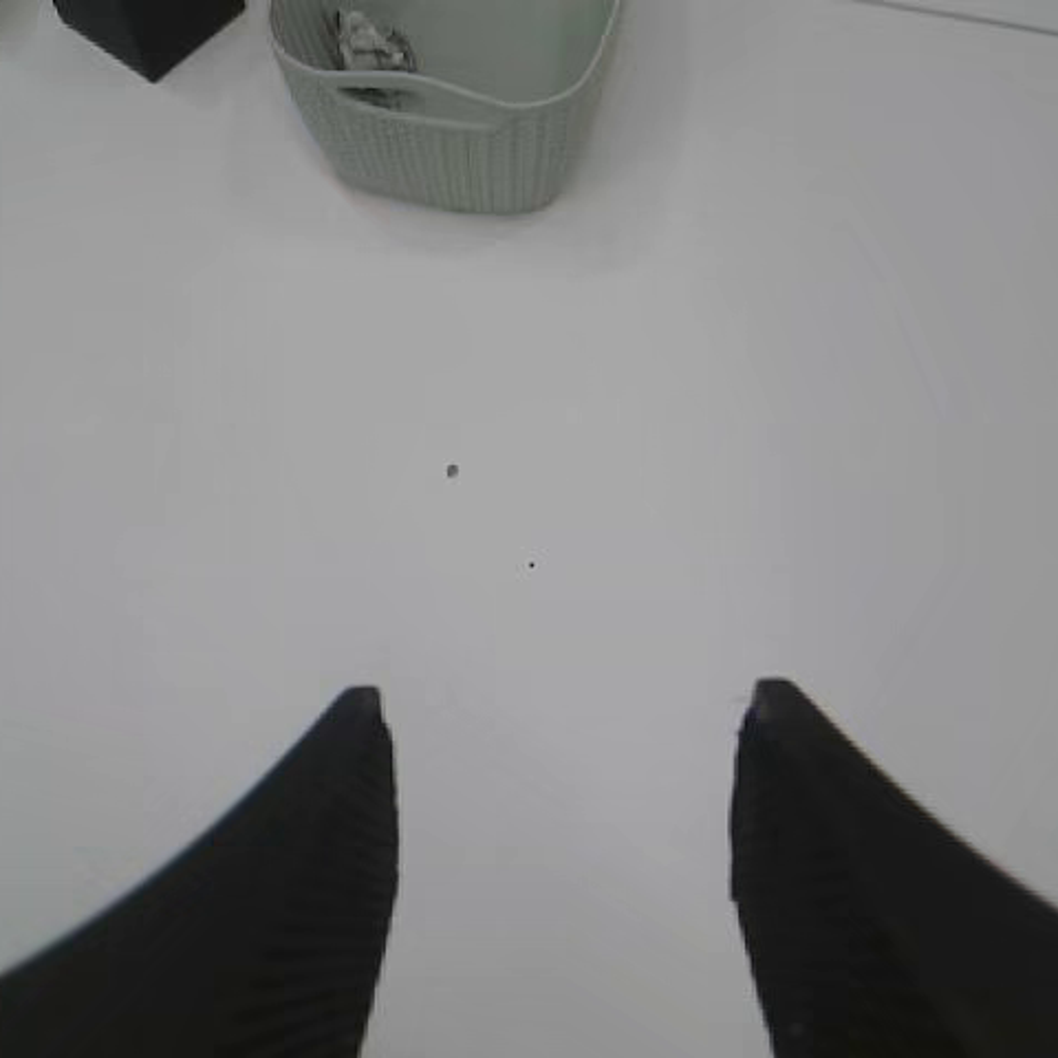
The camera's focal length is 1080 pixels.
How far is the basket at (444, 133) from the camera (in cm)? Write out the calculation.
True span: about 13.4 cm
Opposite edges: (298, 108), (596, 108)
Span in the image = 596 - 298 = 298 px
Depth = focal length * true span / span in the image = 1080 * 13.4 / 298 = 48.6 cm
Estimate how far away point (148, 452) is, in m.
0.487
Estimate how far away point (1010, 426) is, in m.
0.506
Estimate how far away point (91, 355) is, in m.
0.506
